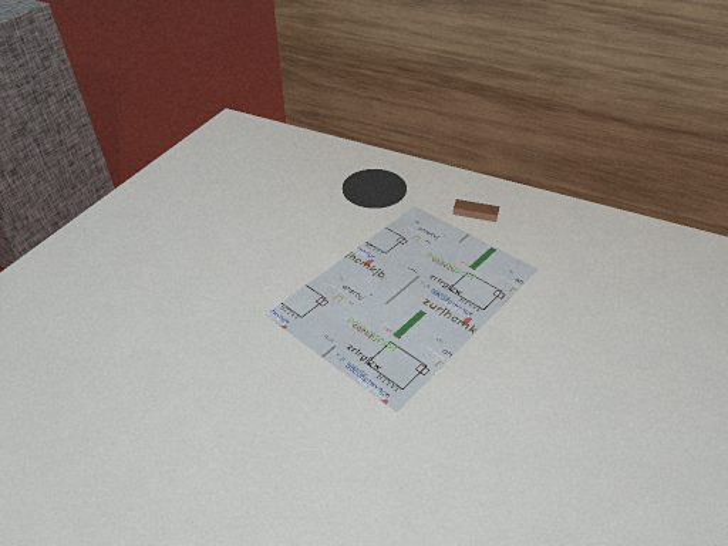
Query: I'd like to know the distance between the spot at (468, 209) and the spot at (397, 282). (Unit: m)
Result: About 0.18 meters
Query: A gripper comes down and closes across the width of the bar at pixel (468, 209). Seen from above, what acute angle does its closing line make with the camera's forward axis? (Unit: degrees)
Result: About 17 degrees
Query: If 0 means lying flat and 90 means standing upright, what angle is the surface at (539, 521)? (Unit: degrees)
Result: About 0 degrees
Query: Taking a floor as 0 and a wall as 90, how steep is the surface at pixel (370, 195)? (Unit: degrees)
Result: About 0 degrees
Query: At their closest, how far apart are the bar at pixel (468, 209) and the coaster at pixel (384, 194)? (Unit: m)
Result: About 0.08 meters
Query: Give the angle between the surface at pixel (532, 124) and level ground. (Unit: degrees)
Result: About 90 degrees
